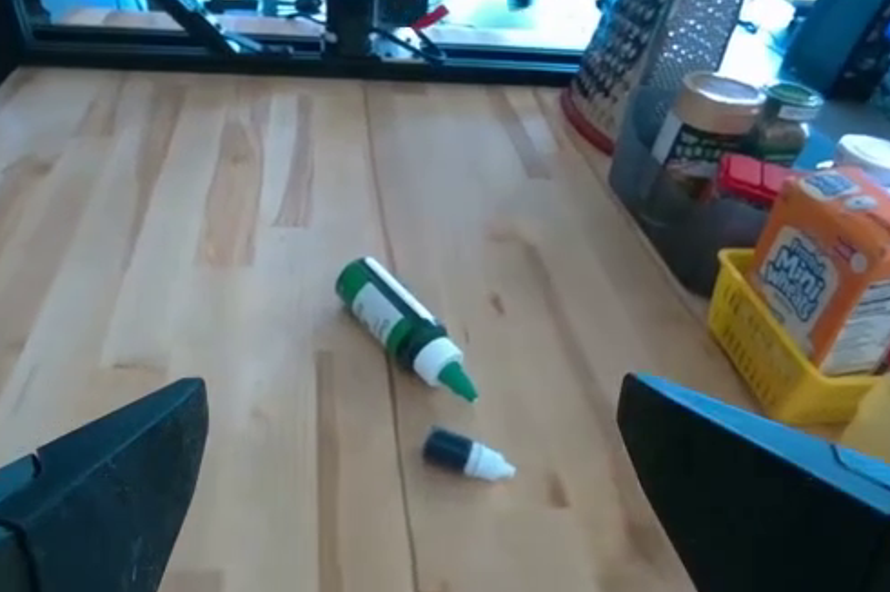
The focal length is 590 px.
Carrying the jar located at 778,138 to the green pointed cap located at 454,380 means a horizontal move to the left in the frame.
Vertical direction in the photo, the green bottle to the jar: up.
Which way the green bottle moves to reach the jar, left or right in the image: right.
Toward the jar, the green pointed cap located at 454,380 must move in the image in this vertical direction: up.
